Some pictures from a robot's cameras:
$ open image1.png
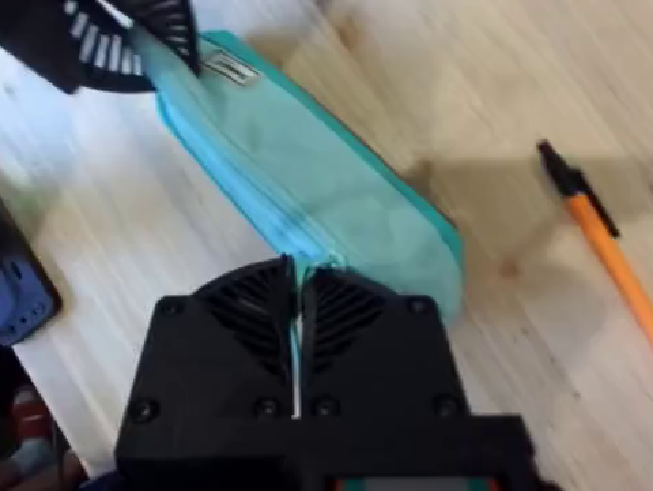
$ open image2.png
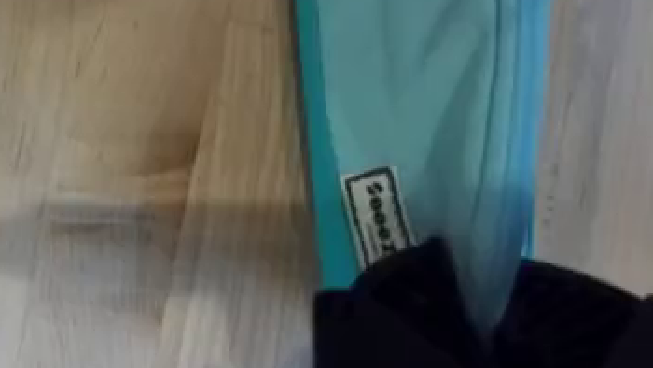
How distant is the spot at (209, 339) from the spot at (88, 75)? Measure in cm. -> 10.5 cm
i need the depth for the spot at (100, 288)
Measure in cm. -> 23.6 cm
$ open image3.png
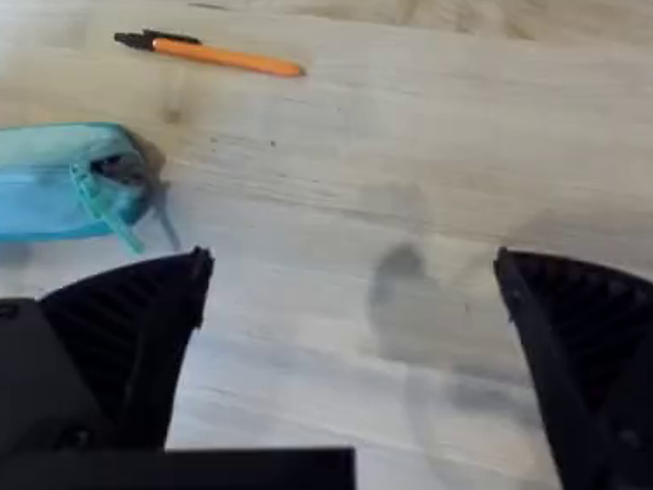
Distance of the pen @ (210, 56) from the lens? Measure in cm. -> 45.7 cm
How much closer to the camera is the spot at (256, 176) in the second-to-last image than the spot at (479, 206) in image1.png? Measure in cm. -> 5.3 cm
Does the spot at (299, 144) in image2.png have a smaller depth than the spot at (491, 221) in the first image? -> yes
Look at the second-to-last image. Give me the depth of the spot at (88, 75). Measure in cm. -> 24.6 cm
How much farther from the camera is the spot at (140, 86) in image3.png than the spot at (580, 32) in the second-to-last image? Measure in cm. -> 19.1 cm
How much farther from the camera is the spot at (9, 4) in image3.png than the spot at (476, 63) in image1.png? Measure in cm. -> 21.0 cm
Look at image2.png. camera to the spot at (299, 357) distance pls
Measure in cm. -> 24.5 cm
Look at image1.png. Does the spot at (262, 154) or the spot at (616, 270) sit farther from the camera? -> the spot at (616, 270)
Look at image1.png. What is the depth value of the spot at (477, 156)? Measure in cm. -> 30.1 cm
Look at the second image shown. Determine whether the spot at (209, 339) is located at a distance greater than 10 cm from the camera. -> yes
